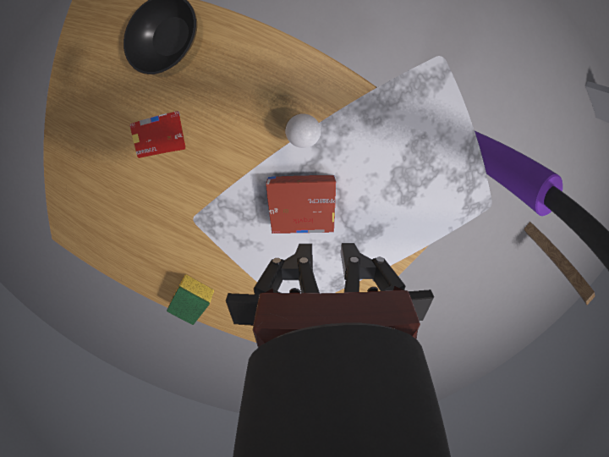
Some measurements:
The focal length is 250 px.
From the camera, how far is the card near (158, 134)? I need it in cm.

27.9 cm

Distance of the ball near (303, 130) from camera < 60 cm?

yes

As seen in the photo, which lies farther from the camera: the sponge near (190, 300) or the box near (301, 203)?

the sponge

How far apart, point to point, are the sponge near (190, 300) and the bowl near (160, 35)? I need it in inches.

16.6 in

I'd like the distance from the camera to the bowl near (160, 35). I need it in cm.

20.2 cm

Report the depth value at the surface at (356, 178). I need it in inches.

12.6 in

